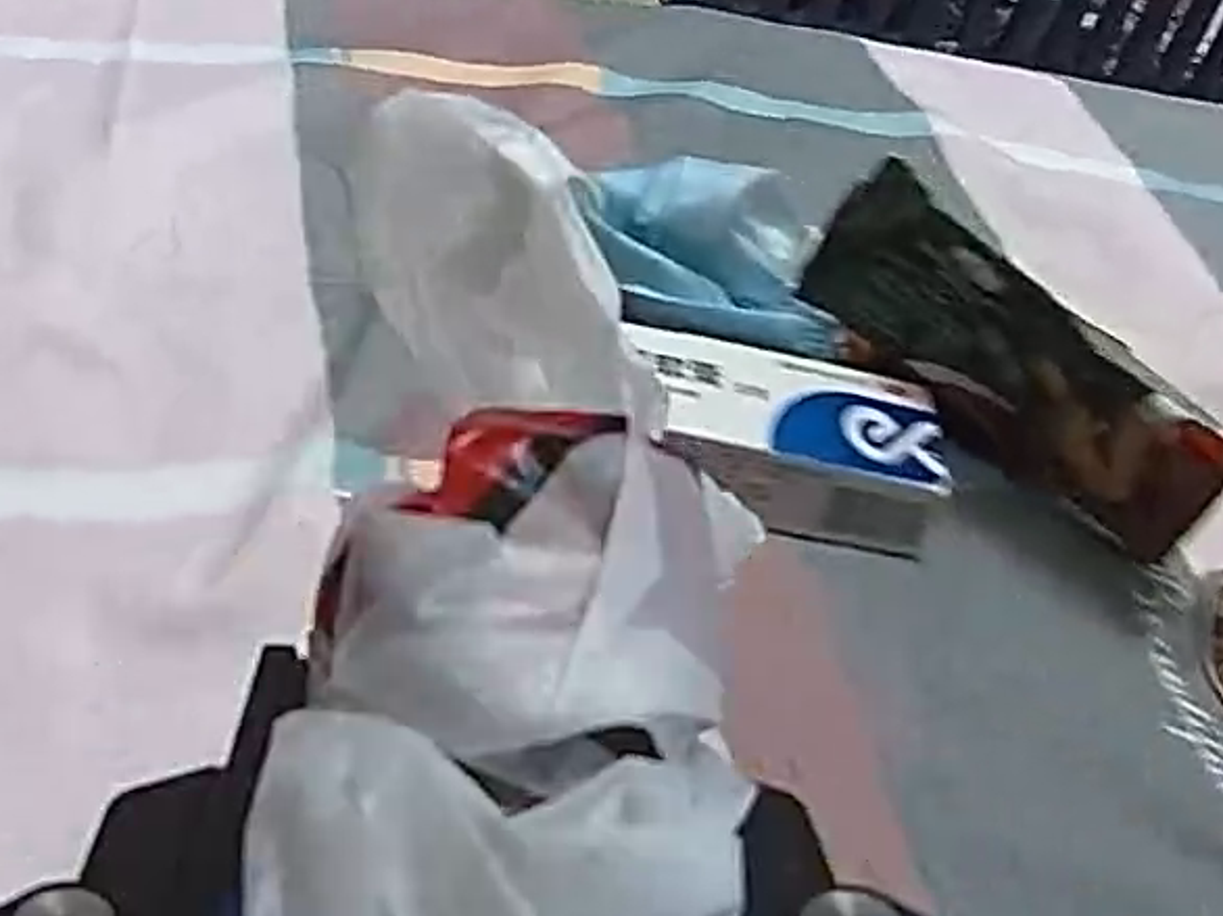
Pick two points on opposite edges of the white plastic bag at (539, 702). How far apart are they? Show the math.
True size ≈ 3.3 cm
Opposite edges: (318, 669), (716, 730)
Size in pixels = √((716 - 318)² + (730 - 669)²) = 403 px
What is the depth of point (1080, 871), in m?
0.27
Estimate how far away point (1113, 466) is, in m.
0.34
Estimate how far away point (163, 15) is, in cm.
46.1
